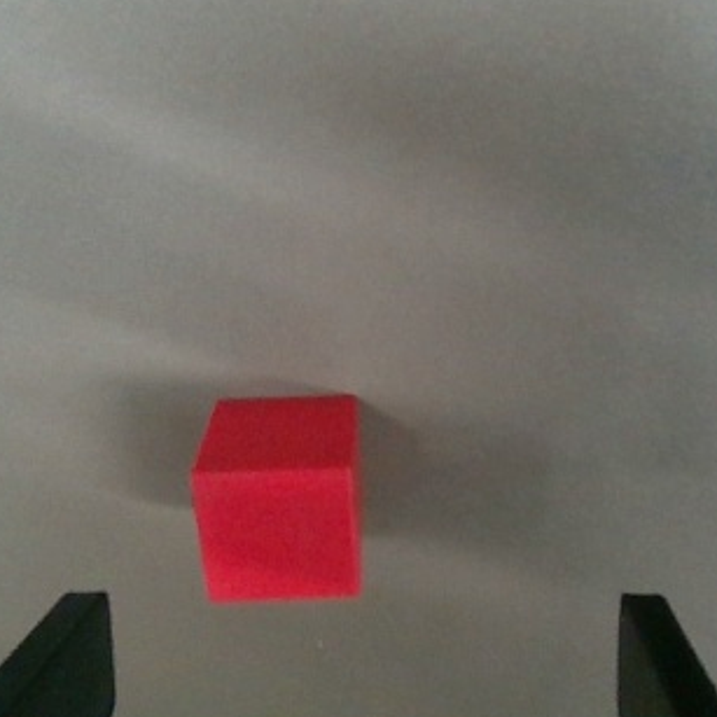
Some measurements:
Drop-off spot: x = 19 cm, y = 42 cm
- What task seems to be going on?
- A gripper seems to be getting ready to pick up a red block.
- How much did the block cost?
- Can't tell from the photo.
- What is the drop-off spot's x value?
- The drop-off spot's x value is 19 cm.
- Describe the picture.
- A red cube sits on a plain grey surface, with two dark gripper fingers visible at the bottom corners.
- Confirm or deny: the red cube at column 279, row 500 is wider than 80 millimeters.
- No
